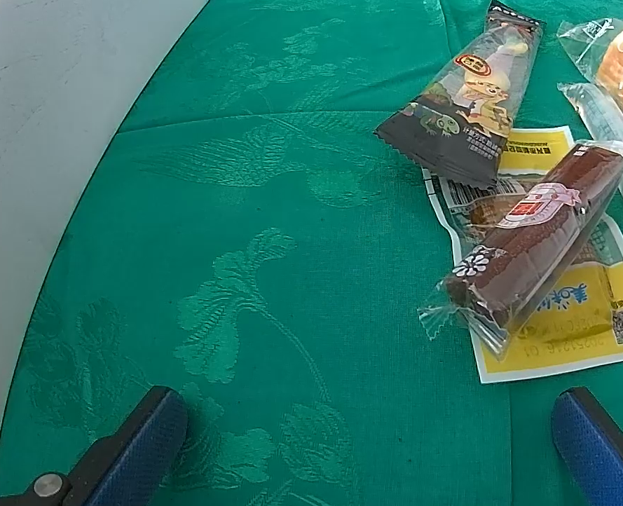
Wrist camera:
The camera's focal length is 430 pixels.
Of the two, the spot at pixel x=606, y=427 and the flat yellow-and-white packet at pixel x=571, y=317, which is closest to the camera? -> spot at pixel x=606, y=427
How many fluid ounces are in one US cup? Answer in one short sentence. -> One US cup contains 8 US fluid ounces.
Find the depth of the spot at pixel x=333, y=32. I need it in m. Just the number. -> 0.252
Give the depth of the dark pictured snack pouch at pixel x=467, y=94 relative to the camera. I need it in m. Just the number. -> 0.158
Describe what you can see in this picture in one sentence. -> Several packaged snacks lie on a green cloth with a floral pattern, with the tips of your dark and blue gripper showing at the bottom and a pale surface at the left.
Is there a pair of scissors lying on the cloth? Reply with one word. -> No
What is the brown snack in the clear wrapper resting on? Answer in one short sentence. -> It is resting on a yellow-and-white packet.
